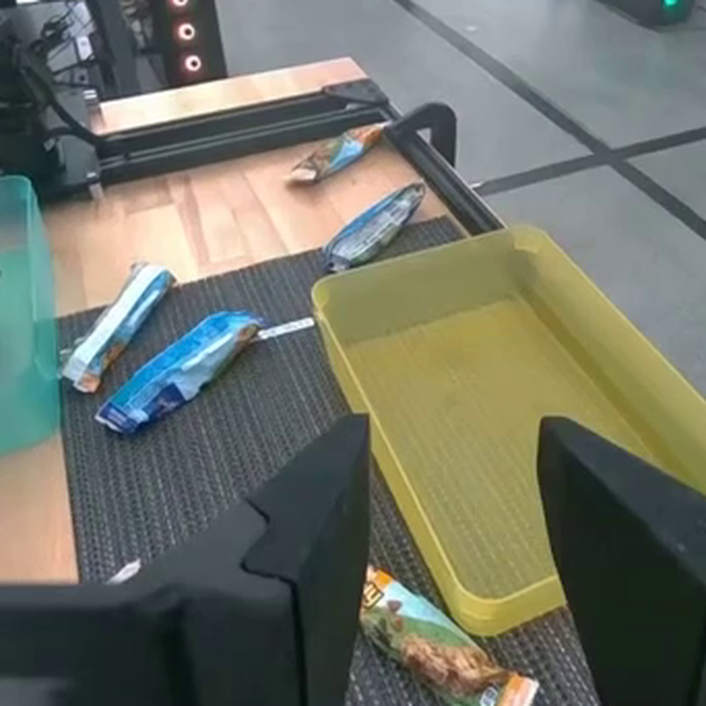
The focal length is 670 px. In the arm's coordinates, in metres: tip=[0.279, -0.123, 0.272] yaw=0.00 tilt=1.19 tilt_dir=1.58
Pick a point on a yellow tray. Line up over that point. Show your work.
Yellow tray: pixel (482, 343)
Going straight down, the gripper lands: below the image
Offset right in the image ≈ 0.051 m
Offset up in the image ≈ 0.310 m
Image right, in the arm's axes = (cos(yaw), sin(yaw)) = (cos(0.00), sin(0.00)) = (1.000, 0.000)
Image up, in the arm's axes = (-sin(yaw), cos(yaw)) = (0.000, 1.000)
Move = offset right · image right + offset up · image up = 0.051 · (1.000, 0.000) + 0.310 · (0.000, 1.000) = (0.051, 0.310) m
New position = tip + move = (0.279, -0.123) + (0.051, 0.310) = (0.330, 0.187) m
Distance to move = √(0.051² + 0.310²) = 0.314 m
Lined up before the move (within 0.02 m)? 0.314 ≥ 0.02, so no
